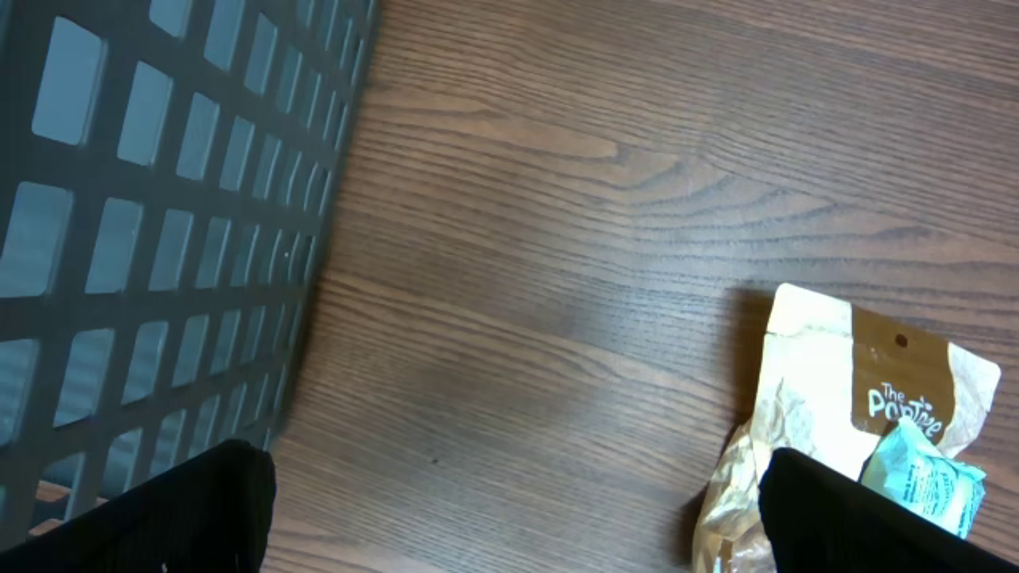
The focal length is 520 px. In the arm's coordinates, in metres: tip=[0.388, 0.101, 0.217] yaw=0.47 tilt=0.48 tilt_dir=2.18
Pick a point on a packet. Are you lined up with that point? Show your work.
Packet: pixel (932, 484)
Where the gripper would land: (534, 349)
Gap right in the picture ~ 0.187 m
Gap up in the picture ~ -0.054 m
Picture right, in the arm's axes = (cos(yaw), sin(yaw)) = (cos(0.47), sin(0.47)) = (0.892, 0.453)
Picture up, in the arm's axes = (-sin(yaw), cos(yaw)) = (-0.453, 0.892)
Move = gap right * picture right + gap up * picture up = 0.187 * (0.892, 0.453) + (-0.054) * (-0.453, 0.892) = (0.191, 0.037) m
Target = tip + move = (0.388, 0.101) + (0.191, 0.037) = (0.579, 0.138) m
Distance to move = sqrt(0.191**2 + 0.037**2) = 0.195 m
Lined up (within 0.02 m)? 0.195 >= 0.02, so no
